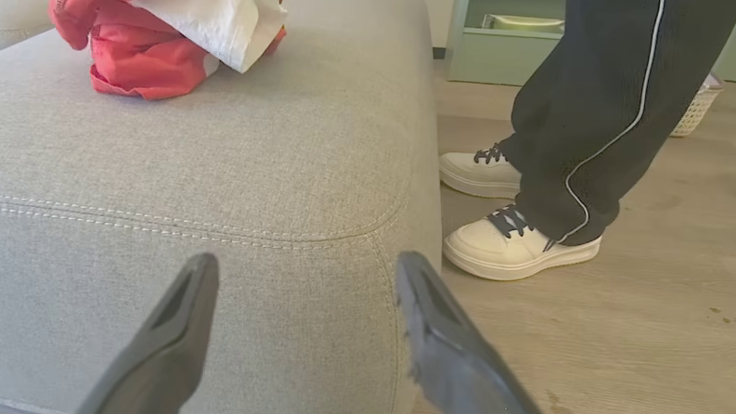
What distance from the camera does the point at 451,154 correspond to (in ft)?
3.31

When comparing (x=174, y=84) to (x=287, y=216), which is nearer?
(x=287, y=216)

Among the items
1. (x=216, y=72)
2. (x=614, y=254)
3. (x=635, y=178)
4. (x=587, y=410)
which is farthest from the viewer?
(x=614, y=254)

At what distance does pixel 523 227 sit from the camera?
78.5 centimetres

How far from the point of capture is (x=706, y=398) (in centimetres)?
62.9

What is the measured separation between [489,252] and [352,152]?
500mm

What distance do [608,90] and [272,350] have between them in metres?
0.55

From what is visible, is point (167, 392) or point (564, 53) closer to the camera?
point (167, 392)

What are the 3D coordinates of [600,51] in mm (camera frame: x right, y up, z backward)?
(289, 195, -597)

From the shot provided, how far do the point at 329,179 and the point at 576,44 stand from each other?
469 millimetres

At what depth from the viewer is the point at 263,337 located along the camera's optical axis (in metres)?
0.29

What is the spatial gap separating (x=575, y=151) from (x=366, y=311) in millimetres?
516

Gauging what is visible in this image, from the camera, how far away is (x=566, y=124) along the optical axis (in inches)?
26.65

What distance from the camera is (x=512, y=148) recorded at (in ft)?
3.00

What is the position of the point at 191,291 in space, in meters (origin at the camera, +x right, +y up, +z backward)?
(-0.036, -0.017, -0.088)

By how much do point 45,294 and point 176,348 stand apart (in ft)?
0.96

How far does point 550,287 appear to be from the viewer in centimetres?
78.6

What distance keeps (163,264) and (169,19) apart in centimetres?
19.0

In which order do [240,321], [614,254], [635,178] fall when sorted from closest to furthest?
1. [240,321]
2. [635,178]
3. [614,254]

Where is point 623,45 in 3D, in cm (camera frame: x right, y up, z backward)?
(30.6, 19.5, -57.5)

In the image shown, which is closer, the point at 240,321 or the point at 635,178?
the point at 240,321

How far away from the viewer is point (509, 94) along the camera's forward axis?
1544mm

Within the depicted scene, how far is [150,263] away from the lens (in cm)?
28.0
